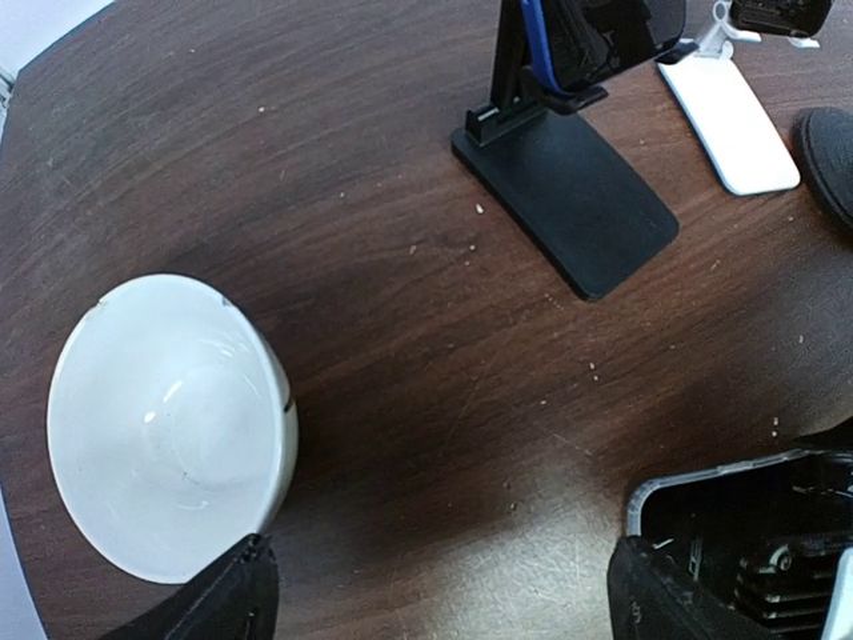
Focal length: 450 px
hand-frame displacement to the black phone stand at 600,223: Right by 7.7 cm, up by 5.1 cm, forward by 14.7 cm.
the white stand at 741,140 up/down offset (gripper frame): Up by 10.6 cm.
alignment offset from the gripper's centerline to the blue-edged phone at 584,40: Right by 4.1 cm, up by 12.0 cm.
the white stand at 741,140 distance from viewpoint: 21.5 cm.
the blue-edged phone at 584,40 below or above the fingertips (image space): Above.
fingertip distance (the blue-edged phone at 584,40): 14.5 cm.
